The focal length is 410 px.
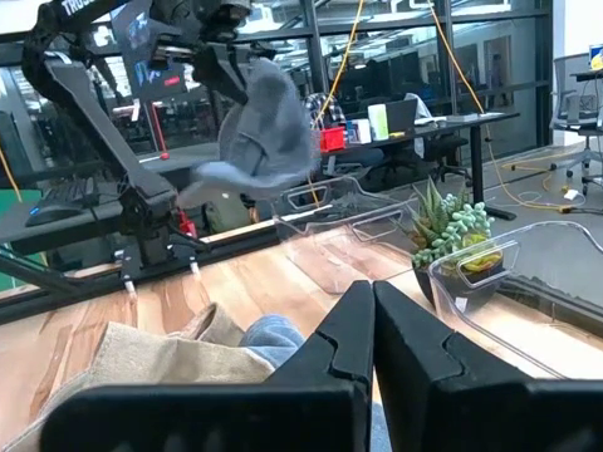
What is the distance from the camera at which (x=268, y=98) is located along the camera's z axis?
0.518 m

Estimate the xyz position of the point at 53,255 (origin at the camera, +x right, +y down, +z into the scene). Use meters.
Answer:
(-0.633, 0.076, 1.099)

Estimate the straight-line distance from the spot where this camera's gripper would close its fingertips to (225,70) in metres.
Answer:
0.484

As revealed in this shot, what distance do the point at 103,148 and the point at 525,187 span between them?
3896mm

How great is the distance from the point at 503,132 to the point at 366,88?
178.7 centimetres

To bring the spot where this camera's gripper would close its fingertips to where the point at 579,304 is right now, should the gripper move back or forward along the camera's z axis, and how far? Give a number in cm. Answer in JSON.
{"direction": "forward", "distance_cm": 27.8}

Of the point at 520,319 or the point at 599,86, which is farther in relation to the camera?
the point at 599,86

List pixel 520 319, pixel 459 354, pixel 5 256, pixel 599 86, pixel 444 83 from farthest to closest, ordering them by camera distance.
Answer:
pixel 444 83
pixel 599 86
pixel 5 256
pixel 520 319
pixel 459 354

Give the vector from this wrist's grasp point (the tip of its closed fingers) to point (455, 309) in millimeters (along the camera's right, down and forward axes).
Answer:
(151, 74, 332)

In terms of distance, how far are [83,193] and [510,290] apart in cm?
119.6

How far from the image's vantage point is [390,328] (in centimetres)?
8.0

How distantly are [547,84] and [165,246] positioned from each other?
5.192 meters

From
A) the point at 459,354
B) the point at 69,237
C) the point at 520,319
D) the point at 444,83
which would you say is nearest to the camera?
the point at 459,354

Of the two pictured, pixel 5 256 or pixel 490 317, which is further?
pixel 5 256

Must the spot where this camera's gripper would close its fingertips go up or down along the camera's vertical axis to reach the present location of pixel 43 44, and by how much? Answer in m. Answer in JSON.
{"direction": "up", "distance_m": 0.296}

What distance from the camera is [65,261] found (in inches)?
43.63

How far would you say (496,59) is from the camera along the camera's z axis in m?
4.345

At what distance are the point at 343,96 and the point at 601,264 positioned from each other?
8.967 feet

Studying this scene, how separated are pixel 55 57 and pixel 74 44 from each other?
0.037 metres

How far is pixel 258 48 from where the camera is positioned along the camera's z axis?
22.69 inches

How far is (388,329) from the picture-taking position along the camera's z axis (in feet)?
0.267

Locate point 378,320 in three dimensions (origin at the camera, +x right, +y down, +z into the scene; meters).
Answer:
(0.016, 0.020, 0.085)

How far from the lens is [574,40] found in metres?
4.123

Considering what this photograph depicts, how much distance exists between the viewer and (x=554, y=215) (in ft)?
9.821

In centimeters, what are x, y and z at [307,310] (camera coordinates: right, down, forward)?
(0.8, 10.8, 52.2)

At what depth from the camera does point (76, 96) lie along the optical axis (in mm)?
686

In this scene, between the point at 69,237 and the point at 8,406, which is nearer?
the point at 8,406
